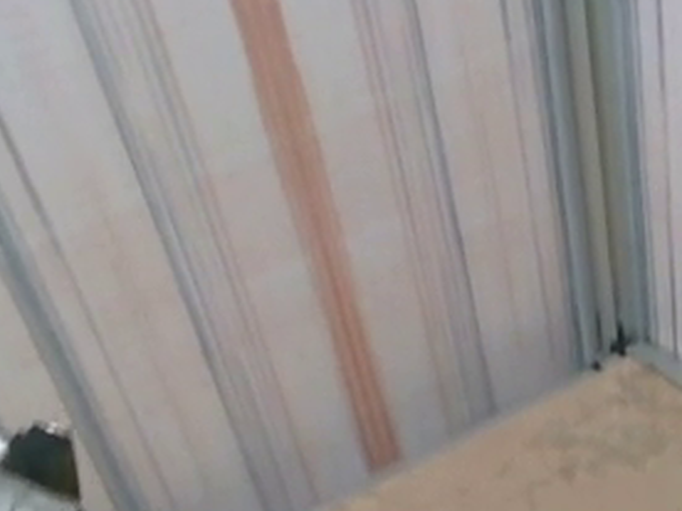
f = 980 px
The camera is separated from the striped walls at (159, 95) by 0.699 m.
The camera is separated from the surface at (95, 92) by 0.680 m.
The camera is separated from the surface at (441, 245) by 0.839 m.
The camera is separated from the surface at (490, 467) by 0.785 m.
The camera is separated from the surface at (678, 477) by 0.727 m.
The camera is separated from the surface at (527, 183) by 0.856 m.
